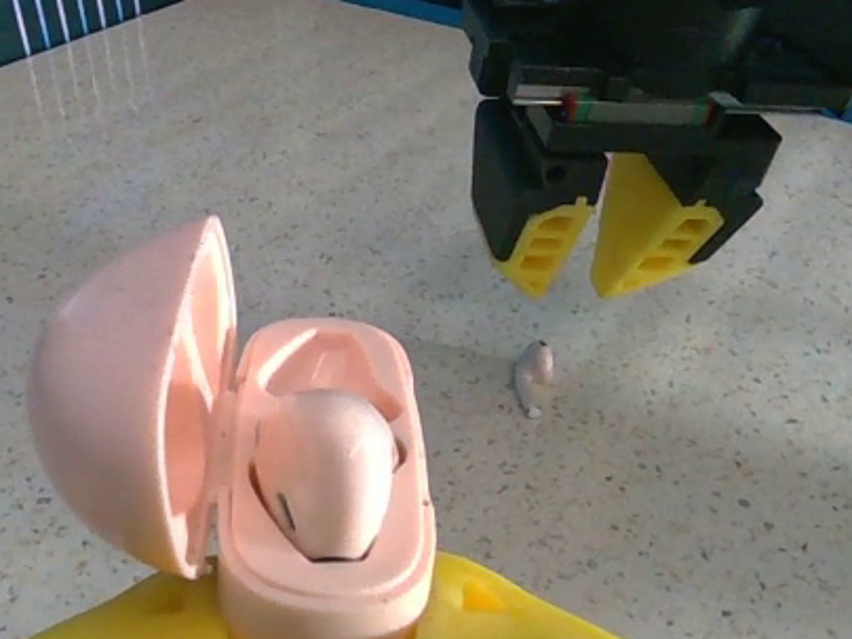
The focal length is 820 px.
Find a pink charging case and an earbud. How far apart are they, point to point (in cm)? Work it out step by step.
Pink charging case: pixel (144, 405), depth: about 6.5 cm
Earbud: pixel (325, 454), depth: about 7.0 cm
Offset in the image plane: about 1.5 cm
Depth offset = 7.0 - 6.5 = 0.5 cm
Total distance = sqrt(offset in the image plane^2 + depth offset^2) = sqrt(1.5^2 + 0.5^2) = 1.6 cm
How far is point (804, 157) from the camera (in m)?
0.466
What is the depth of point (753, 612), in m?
0.244
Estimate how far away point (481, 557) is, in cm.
26.2
